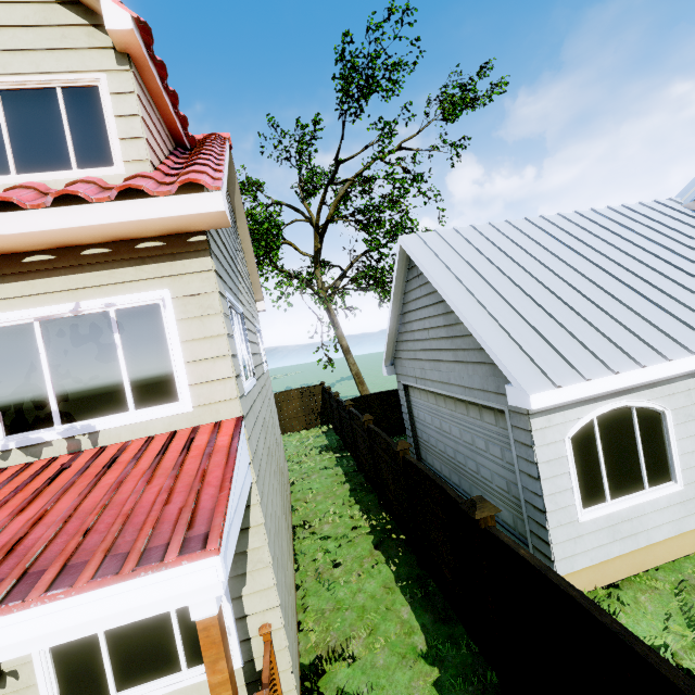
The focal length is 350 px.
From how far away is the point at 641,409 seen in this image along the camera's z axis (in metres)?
5.59

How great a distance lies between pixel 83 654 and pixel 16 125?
5.72 m

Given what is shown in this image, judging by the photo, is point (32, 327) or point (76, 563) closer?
point (76, 563)

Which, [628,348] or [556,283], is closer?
[628,348]

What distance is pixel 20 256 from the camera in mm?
3650

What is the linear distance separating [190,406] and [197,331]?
2.79ft

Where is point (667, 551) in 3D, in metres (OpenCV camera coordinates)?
(5.16, 3.29, 5.61)

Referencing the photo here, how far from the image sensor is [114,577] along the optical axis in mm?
1953

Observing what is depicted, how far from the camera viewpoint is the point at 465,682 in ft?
14.5

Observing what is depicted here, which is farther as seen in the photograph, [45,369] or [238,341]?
[238,341]

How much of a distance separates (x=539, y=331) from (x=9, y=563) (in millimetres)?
6323

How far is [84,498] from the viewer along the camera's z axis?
2.81 m

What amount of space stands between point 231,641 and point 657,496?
6531mm

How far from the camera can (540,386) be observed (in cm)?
473

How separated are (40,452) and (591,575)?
7569 mm

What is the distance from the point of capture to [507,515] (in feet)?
21.2

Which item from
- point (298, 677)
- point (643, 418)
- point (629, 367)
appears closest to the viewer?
point (298, 677)

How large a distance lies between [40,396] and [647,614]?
27.2ft

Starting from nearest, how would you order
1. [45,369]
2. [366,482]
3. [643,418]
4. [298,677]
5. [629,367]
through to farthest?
1. [45,369]
2. [298,677]
3. [629,367]
4. [643,418]
5. [366,482]

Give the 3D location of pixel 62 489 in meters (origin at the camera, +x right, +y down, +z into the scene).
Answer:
(-2.44, 1.21, 2.98)

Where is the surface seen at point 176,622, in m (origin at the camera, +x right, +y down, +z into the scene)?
(-1.92, 3.10, 3.91)

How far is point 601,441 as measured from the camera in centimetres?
544

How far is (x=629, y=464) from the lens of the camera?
5535mm
